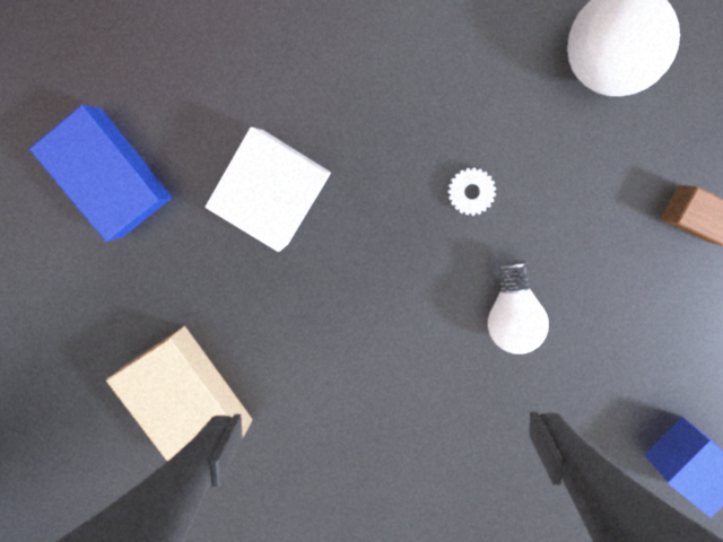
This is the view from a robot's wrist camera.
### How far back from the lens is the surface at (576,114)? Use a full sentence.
From the lens, the surface at (576,114) is about 37.2 cm away.

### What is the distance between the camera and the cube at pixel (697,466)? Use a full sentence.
The cube at pixel (697,466) sits 37.1 cm from the camera.

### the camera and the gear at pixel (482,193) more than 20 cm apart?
yes

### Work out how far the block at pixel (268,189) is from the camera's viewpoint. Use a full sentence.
The z-distance from the camera to the block at pixel (268,189) is 35.4 cm.

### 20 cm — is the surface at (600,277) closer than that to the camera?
no

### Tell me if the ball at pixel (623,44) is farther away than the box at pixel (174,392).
no

